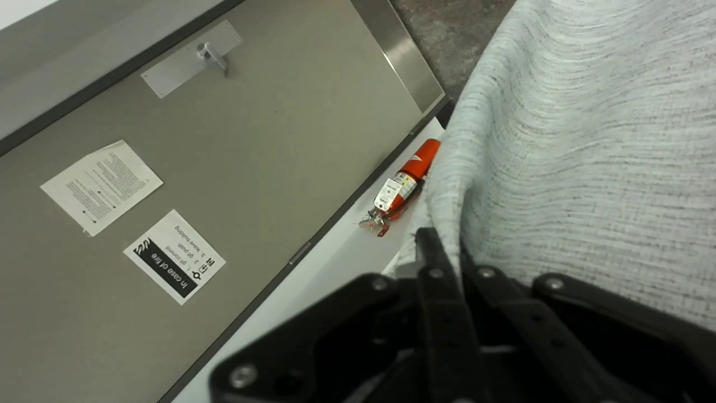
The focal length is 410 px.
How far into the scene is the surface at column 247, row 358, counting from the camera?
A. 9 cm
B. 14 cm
A

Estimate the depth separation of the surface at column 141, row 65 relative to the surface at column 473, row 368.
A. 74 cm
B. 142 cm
B

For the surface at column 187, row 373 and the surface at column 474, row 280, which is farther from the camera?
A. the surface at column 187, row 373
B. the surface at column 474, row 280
A

